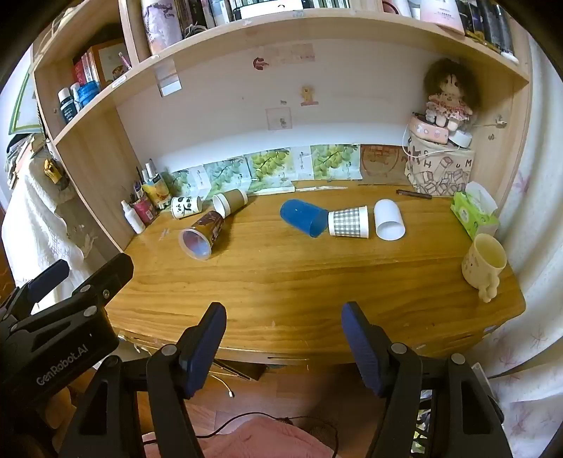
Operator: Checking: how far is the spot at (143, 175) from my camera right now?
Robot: Roughly 0.608 m.
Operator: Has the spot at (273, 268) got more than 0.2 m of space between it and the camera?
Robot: Yes.
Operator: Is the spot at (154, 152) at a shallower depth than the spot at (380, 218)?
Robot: No.
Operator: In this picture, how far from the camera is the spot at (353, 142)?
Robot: Roughly 0.582 m.
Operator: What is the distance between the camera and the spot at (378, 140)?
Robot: Roughly 0.564 m.
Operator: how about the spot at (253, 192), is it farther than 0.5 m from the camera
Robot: Yes.
